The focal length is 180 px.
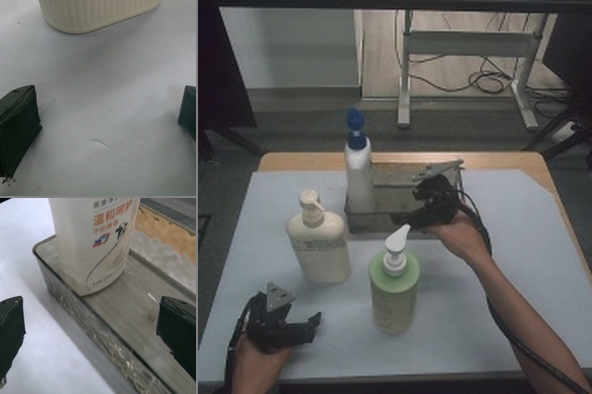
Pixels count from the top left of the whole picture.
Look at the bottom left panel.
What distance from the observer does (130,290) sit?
256 mm

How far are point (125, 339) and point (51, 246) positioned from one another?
14.2 cm

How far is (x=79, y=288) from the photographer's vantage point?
0.23 m

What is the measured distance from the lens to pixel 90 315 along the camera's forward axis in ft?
0.51

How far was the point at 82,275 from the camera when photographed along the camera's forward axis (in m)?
0.21

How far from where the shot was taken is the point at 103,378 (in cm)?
19.3

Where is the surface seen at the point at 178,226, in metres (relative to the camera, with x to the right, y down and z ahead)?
(0.093, -0.081, 0.221)

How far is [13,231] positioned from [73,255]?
21.3 cm

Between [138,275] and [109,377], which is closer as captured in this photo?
[109,377]

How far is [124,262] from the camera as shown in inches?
9.54

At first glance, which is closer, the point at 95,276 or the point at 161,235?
the point at 95,276

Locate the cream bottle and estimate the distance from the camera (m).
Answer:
(87, 254), 0.181 m

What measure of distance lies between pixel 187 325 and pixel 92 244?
119 mm

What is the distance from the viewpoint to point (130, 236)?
0.21m

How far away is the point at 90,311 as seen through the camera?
150 millimetres

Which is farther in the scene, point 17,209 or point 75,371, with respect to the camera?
point 17,209

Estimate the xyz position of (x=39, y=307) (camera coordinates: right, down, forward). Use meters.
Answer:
(-0.080, 0.016, 0.235)

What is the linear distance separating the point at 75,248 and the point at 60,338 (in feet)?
0.36
